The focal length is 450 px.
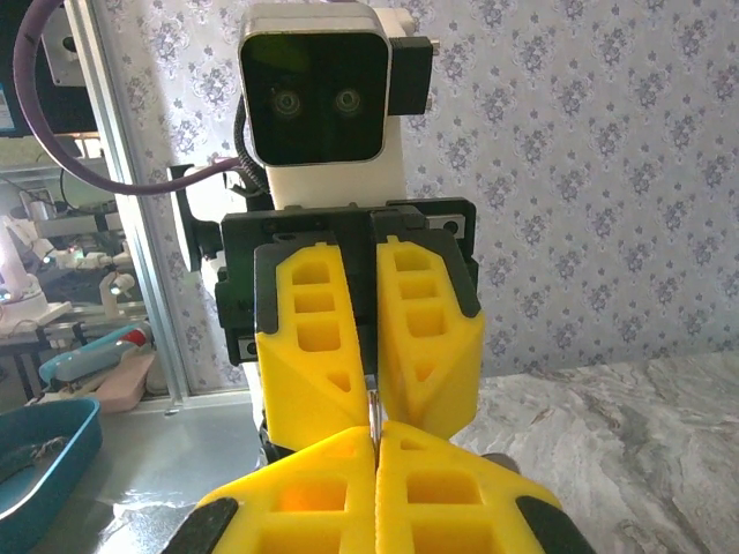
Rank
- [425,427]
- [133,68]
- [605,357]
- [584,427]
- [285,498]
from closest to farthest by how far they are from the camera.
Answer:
[285,498] → [425,427] → [584,427] → [133,68] → [605,357]

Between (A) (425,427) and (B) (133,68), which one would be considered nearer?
(A) (425,427)

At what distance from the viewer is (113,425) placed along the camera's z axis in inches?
27.75

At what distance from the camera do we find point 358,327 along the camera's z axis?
17.4cm

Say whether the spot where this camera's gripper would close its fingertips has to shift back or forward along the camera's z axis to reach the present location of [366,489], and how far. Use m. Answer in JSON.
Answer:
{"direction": "back", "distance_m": 0.027}

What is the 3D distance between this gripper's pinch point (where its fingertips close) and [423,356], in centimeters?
2.6

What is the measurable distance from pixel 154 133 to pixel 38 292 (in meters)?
0.771

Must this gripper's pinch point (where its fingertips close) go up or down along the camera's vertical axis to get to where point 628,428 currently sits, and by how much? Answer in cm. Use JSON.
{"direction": "down", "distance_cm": 16.1}

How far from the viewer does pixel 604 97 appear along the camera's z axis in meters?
0.667

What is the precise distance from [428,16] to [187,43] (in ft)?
1.120

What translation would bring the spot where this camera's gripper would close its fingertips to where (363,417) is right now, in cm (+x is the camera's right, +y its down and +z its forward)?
(-0.3, -0.5, 0.4)

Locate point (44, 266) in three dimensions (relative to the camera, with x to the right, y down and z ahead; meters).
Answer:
(-0.841, -0.030, 1.149)

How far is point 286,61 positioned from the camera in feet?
0.417

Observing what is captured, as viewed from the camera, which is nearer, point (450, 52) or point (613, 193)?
point (450, 52)

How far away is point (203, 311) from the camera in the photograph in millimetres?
747

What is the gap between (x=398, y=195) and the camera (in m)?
0.178

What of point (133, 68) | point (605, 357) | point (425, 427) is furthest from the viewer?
point (605, 357)

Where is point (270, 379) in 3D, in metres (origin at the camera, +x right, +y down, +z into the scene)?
(-0.024, 0.025, 0.110)

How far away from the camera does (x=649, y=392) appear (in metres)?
0.647

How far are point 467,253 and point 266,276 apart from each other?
0.086 meters

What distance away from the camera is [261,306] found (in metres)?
0.119

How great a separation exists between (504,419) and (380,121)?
0.570 meters

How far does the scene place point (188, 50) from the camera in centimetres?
63.2

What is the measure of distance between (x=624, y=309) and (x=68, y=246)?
1.255 metres

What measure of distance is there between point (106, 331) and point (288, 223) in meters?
1.124

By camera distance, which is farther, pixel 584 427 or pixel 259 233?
pixel 584 427

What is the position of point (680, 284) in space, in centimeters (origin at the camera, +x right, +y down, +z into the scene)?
(52.7, 1.2, 76.0)
